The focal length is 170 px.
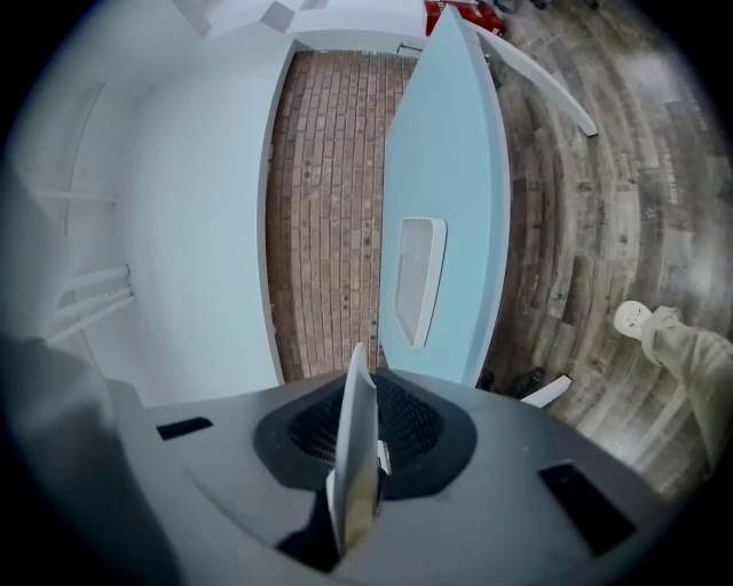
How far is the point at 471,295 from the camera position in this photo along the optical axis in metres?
0.27

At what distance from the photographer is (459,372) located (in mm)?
293

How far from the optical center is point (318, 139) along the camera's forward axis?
34.65 inches

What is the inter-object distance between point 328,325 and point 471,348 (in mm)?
1022

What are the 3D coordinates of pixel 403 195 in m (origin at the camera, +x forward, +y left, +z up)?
(0.616, -0.135, 0.365)

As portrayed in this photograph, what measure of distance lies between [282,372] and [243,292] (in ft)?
2.29

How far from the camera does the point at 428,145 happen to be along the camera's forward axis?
382 mm

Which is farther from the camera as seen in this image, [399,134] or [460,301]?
[399,134]

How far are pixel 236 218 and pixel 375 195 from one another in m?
0.84

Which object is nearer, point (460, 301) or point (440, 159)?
point (460, 301)

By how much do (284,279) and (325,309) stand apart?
338mm

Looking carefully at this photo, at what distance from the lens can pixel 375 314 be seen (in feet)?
3.88

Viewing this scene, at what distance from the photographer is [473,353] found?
0.916 ft

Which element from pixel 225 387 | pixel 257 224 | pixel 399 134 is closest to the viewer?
pixel 399 134

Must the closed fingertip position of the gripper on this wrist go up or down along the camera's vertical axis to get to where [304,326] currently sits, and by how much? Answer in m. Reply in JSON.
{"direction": "down", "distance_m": 0.212}

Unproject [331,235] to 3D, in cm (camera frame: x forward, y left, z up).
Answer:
(103.3, 23.2, 33.5)

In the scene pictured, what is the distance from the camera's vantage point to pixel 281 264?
41.11 inches

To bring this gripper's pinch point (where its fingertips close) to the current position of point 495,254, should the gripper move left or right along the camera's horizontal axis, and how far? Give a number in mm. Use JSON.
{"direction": "right", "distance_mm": 210}

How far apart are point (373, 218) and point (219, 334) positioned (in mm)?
1313

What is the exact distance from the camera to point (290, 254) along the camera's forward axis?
3.400ft

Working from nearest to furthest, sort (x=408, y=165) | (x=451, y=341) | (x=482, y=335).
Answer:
1. (x=482, y=335)
2. (x=451, y=341)
3. (x=408, y=165)

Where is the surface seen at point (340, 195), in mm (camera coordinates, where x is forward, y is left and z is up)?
(983, 174, 581)

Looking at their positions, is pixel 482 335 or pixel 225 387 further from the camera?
pixel 225 387

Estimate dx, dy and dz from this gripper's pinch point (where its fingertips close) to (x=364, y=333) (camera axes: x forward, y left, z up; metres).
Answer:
(1.104, 0.023, -0.265)

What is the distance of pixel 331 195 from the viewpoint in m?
0.98

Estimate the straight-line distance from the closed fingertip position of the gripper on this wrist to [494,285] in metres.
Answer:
0.27

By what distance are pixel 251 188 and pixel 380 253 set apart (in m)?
0.87
